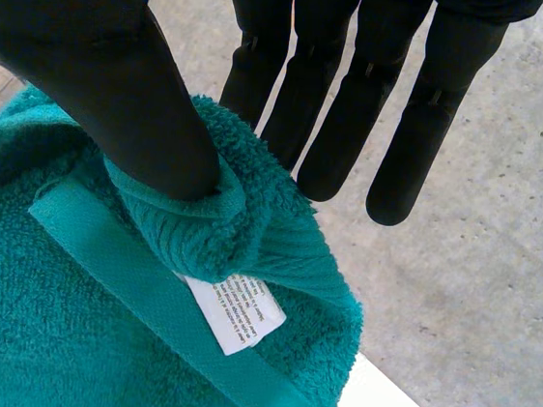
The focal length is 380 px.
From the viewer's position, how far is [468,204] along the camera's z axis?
53.4 cm

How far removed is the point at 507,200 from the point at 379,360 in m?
0.33

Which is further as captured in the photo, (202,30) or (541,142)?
(202,30)

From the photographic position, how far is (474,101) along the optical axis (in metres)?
0.50

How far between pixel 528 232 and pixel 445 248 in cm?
10.6

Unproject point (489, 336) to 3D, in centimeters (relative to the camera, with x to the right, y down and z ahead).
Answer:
(32.4, 19.8, 55.8)

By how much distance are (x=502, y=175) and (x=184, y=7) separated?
2.100 ft

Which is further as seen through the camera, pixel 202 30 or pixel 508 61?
pixel 202 30

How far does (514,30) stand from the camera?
0.46 m

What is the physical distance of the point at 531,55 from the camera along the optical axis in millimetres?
459

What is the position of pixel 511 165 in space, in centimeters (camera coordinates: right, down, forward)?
(31.4, -4.9, 49.6)

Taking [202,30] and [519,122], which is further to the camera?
[202,30]

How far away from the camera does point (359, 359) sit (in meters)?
0.64

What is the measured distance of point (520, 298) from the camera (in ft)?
1.73

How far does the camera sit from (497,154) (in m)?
0.50

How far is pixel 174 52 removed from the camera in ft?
2.50

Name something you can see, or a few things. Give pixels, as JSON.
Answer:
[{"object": "towel", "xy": [216, 233]}]

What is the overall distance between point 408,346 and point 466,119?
1.214ft
